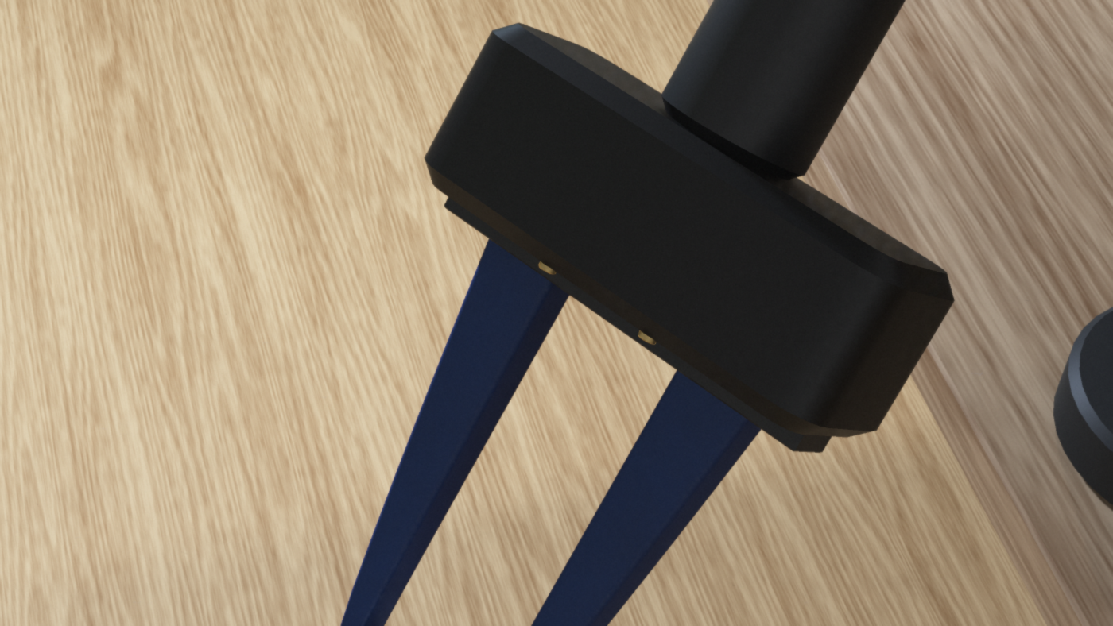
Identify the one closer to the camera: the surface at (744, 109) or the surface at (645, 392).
the surface at (744, 109)

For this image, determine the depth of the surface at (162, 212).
205.2 cm

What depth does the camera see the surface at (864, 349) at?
49.7 cm

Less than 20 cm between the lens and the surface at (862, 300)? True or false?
false

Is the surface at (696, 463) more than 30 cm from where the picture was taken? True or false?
true

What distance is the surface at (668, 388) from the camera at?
53.4 cm

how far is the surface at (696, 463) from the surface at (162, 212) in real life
158.4 cm

